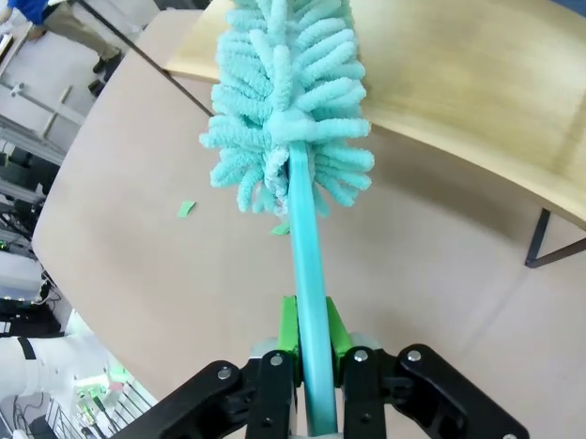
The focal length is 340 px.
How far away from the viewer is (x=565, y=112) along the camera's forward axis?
16.7 cm

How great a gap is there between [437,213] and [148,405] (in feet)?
2.032

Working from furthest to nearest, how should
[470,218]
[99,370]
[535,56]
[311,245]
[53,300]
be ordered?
[53,300]
[99,370]
[470,218]
[535,56]
[311,245]

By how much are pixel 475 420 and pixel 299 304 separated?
73mm

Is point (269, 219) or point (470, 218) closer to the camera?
point (470, 218)

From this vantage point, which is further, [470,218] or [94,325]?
[94,325]

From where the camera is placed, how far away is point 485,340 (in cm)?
29.1

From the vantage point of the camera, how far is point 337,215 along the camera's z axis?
377 millimetres

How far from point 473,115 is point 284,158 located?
0.136 metres

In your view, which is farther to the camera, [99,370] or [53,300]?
[53,300]

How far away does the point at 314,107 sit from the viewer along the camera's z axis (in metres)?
0.153

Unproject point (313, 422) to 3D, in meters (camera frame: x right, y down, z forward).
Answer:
(0.007, 0.072, 0.104)

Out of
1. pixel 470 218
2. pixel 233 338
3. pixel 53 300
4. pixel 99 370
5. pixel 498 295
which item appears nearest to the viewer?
pixel 498 295

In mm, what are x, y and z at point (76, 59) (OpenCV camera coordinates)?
(-1986, -1482, 2404)

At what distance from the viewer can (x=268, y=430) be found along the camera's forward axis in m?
0.082

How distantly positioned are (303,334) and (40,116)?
3.314 meters

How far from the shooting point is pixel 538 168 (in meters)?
0.169

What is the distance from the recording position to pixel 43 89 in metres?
2.506

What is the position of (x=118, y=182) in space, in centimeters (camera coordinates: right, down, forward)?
(-29.2, -6.3, 51.3)

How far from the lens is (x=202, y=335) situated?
397 mm

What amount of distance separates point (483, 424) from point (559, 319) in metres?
0.302

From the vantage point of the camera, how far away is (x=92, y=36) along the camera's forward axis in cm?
167.1

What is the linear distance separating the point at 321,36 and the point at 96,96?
252.8cm
